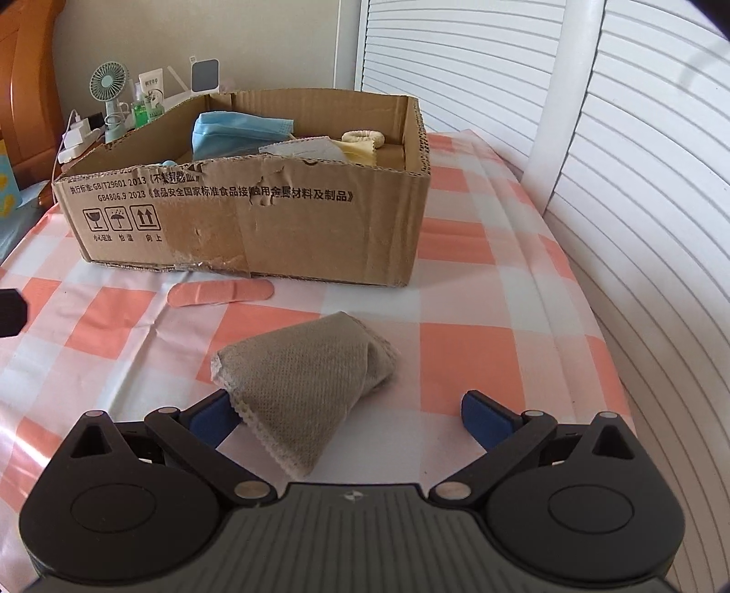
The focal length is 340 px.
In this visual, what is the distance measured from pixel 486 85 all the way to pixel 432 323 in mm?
430

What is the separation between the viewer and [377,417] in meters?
0.146

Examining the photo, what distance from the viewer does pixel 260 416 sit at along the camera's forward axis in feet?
0.391

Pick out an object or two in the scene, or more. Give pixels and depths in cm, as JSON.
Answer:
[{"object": "checked tablecloth", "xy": [470, 360], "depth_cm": 16.8}, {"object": "yellow cloth", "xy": [360, 152], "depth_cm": 27.9}, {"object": "pink adhesive bandage", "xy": [221, 292], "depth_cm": 19.3}, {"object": "cardboard box", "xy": [256, 227], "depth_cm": 17.4}, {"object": "folded tan cloth", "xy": [303, 388], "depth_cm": 12.8}]

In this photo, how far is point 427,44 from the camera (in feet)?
1.609

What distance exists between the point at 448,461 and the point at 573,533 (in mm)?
93

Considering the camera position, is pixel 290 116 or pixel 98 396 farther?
pixel 290 116

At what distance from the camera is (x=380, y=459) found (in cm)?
13.2

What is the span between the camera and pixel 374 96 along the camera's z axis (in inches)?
12.53

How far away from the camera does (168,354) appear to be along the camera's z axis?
162mm

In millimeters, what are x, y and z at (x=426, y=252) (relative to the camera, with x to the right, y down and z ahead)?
(48, -41, 228)

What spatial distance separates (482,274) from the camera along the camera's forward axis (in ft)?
0.699

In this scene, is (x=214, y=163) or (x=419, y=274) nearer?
(x=214, y=163)

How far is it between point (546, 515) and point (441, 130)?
633mm

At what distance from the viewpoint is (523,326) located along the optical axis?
184mm

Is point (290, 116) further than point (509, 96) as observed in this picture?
No

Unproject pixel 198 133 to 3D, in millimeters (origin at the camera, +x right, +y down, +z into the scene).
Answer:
(-133, -151, 237)

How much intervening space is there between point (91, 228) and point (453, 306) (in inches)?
9.75
